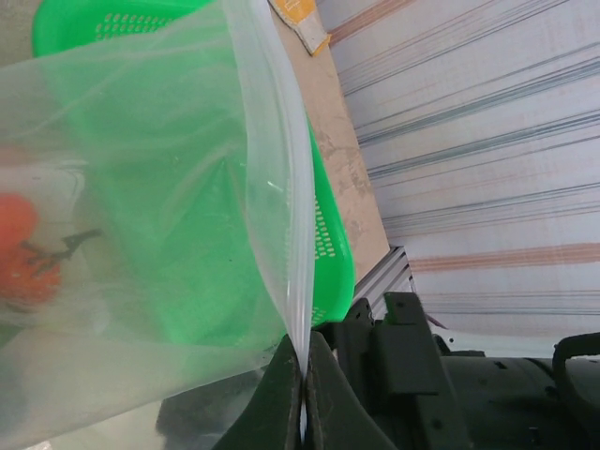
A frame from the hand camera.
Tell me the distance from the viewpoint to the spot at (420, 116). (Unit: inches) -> Its depth is about 28.0 inches.
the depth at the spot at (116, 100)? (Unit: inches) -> Its depth is about 11.6 inches.
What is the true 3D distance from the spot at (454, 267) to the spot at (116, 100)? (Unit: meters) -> Close to 0.708 meters.
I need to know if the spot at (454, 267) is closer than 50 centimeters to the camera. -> No.
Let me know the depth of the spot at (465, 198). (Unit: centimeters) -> Looks like 71.4 centimeters.
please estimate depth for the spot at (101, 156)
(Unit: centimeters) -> Depth: 28.9 centimeters.
